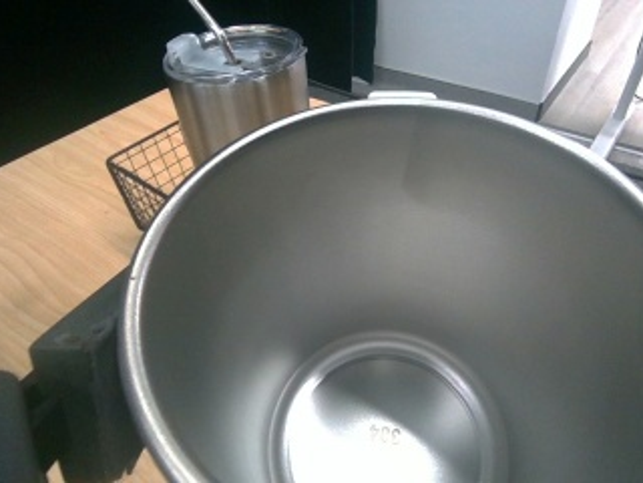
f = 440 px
If I'm looking through this camera, how far away is the tumbler at (x=234, y=85)? (in centimetres) Answer in a sentence.
Answer:
The camera is 25.1 cm from the tumbler at (x=234, y=85).
what depth is the cup at (x=420, y=302) at
(in centimetres) Tell me briefly.
Answer:
11.2 cm from the camera.
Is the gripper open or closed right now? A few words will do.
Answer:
Can't tell from this view.
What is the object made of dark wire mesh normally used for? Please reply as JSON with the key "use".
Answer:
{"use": "holding and organizing small items"}
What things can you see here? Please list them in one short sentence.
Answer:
I can see a large open steel container, a steel tumbler with a clear lid and a straw, a dark wire basket, a wooden tabletop and a black gripper part.
Could you estimate how far the spot at (x=493, y=457) is from the camera? (in centimetres) Answer in a sentence.
Answer:
I'd estimate 9.7 cm.
